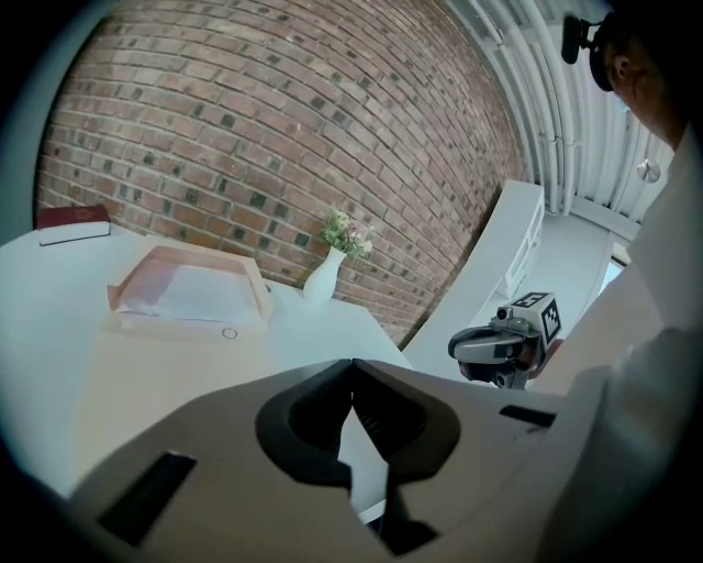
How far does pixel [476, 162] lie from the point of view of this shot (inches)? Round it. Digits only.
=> 29
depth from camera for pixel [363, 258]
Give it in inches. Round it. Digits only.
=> 29
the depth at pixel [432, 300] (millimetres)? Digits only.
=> 1163
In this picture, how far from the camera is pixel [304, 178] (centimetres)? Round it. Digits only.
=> 49
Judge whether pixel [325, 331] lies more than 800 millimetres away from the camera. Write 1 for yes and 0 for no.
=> 0
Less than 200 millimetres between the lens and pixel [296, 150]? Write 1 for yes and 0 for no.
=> 0
